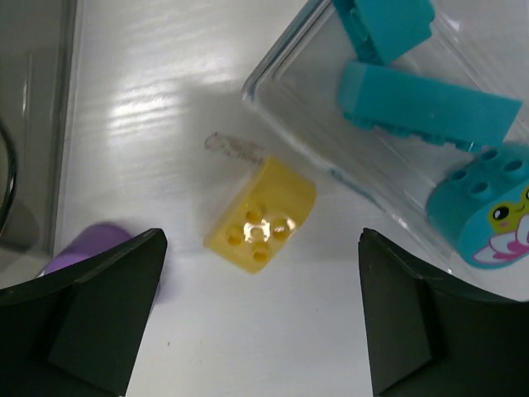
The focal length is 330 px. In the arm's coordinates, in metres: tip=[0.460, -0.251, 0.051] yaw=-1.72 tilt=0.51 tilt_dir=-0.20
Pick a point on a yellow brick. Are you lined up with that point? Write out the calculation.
Yellow brick: pixel (259, 214)
Where the gripper would land: (251, 227)
Error right in the picture ≈ 0.004 m
Error up in the picture ≈ 0.007 m
Picture right, in the arm's axes = (cos(yaw), sin(yaw)) = (cos(-1.72), sin(-1.72)) = (-0.149, -0.989)
Picture up, in the arm's axes = (-sin(yaw), cos(yaw)) = (0.989, -0.149)
Move = error right × picture right + error up × picture up = 0.004 × (-0.149, -0.989) + 0.007 × (0.989, -0.149) = (0.006, -0.005) m
Target = tip + move = (0.460, -0.251) + (0.006, -0.005) = (0.466, -0.256) m
Length of the move = √(0.006² + (-0.005)²) = 0.008 m
Lined up (within 0.02 m)? 0.008 < 0.02, so yes
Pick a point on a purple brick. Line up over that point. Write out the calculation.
Purple brick: pixel (87, 244)
Where the gripper would land: (251, 227)
Error right in the picture ≈ -0.084 m
Error up in the picture ≈ -0.011 m
Picture right, in the arm's axes = (cos(yaw), sin(yaw)) = (cos(-1.72), sin(-1.72)) = (-0.149, -0.989)
Picture up, in the arm's axes = (-sin(yaw), cos(yaw)) = (0.989, -0.149)
Move = error right × picture right + error up × picture up = -0.084 × (-0.149, -0.989) + (-0.011) × (0.989, -0.149) = (0.002, 0.085) m
Target = tip + move = (0.460, -0.251) + (0.002, 0.085) = (0.462, -0.166) m
Length of the move = √(0.002² + 0.085²) = 0.085 m
Lined up already (within 0.02 m)? 0.085 ≥ 0.02, so no
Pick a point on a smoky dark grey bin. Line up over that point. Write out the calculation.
Smoky dark grey bin: pixel (33, 99)
Where the gripper would land: (251, 227)
Error right in the picture ≈ -0.106 m
Error up in the picture ≈ 0.058 m
Picture right, in the arm's axes = (cos(yaw), sin(yaw)) = (cos(-1.72), sin(-1.72)) = (-0.149, -0.989)
Picture up, in the arm's axes = (-sin(yaw), cos(yaw)) = (0.989, -0.149)
Move = error right × picture right + error up × picture up = -0.106 × (-0.149, -0.989) + 0.058 × (0.989, -0.149) = (0.073, 0.096) m
Target = tip + move = (0.460, -0.251) + (0.073, 0.096) = (0.533, -0.155) m
Length of the move = √(0.073² + 0.096²) = 0.121 m
Lined up already (within 0.02 m)? 0.121 ≥ 0.02, so no
